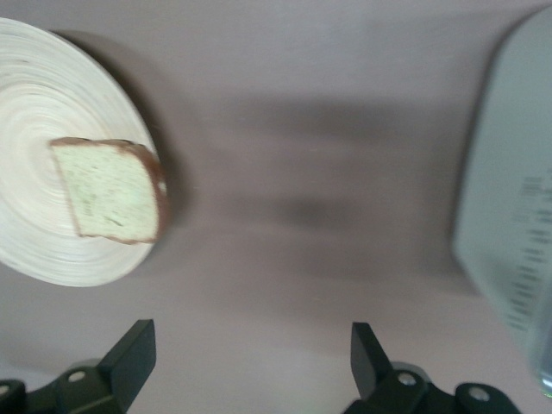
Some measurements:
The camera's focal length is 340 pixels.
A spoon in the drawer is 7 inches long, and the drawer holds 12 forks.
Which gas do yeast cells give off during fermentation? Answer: Carbon dioxide
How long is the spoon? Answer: The spoon is 7 inches long.
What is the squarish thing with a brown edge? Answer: A slice of bread
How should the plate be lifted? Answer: Grip it by the rim and keep it level so nothing slides off.
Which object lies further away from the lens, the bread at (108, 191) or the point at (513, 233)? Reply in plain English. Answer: The bread is the farther one.
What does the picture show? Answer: A slice of bread sits on a round white plate on a pale surface, with a pale green object at the right and black gripper fingers at the bottom.
